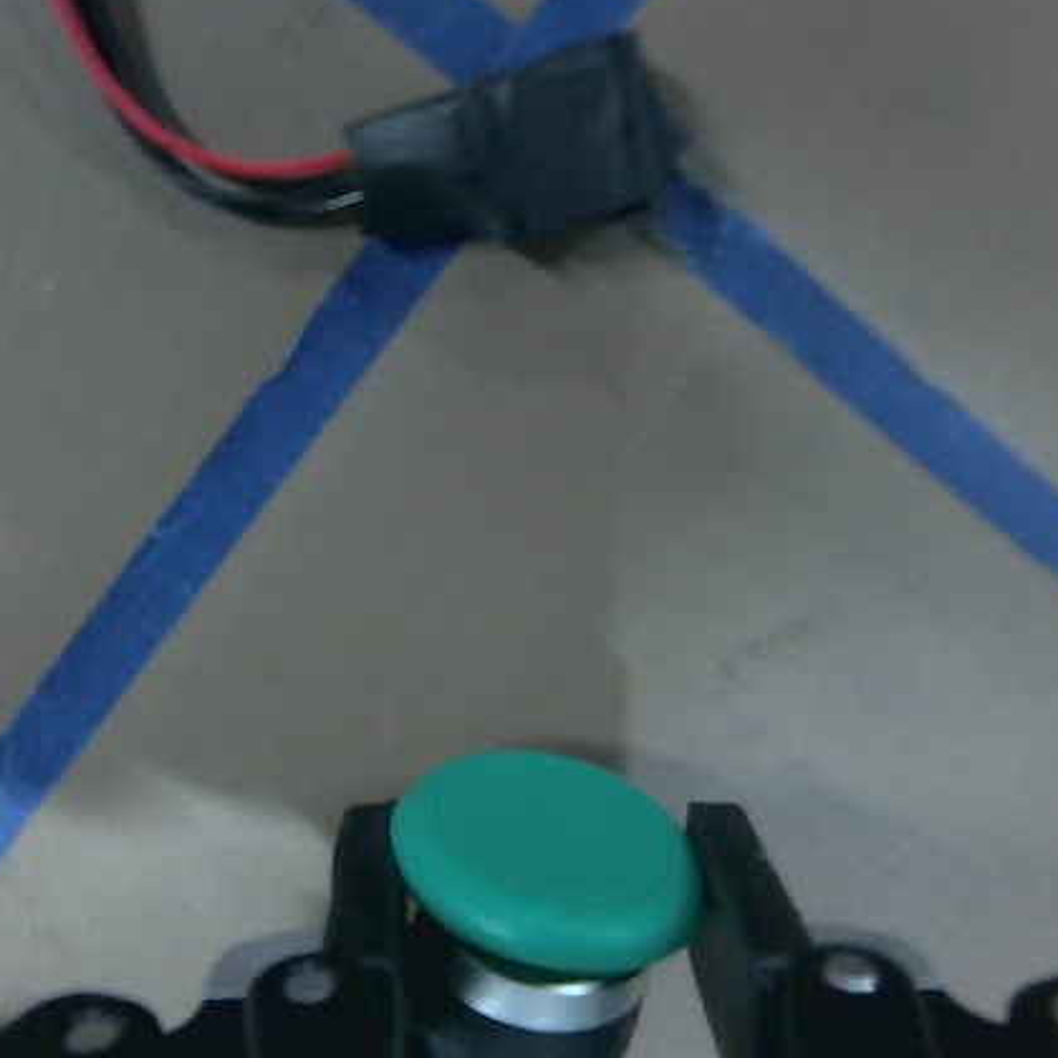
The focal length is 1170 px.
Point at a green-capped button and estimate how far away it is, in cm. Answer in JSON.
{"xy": [536, 854], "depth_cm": 13.8}
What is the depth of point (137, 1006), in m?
0.110
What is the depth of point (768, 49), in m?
0.150
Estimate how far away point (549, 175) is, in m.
0.137
